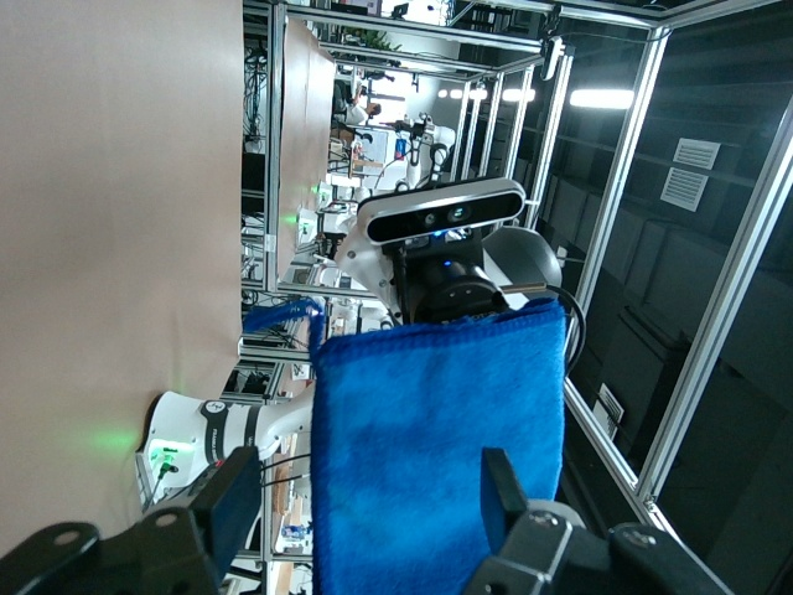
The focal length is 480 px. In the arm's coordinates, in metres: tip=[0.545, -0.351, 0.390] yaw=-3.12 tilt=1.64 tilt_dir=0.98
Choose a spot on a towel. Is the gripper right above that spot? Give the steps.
Towel: at (434, 423)
Where the gripper would land: left of the image
Error right in the image ≈ -0.019 m (measured in the arm's xy plane; from this camera angle, the point appears right of the landing spot)
Error up in the image ≈ -0.041 m
Image right, in the arm's axes = (cos(yaw), sin(yaw)) = (cos(-3.12), sin(-3.12)) = (-1.000, -0.022)
Image up, in the arm's axes = (-sin(yaw), cos(yaw)) = (0.022, -1.000)
Move = error right × image right + error up × image up = -0.019 × (-1.000, -0.022) + (-0.041) × (0.022, -1.000) = (0.018, 0.041) m
Target = tip + move = (0.545, -0.351) + (0.018, 0.041) = (0.563, -0.310) m
Length of the move = √(0.018² + 0.041²) = 0.045 m
Lined up (within 0.02 m)? 0.045 ≥ 0.02, so no
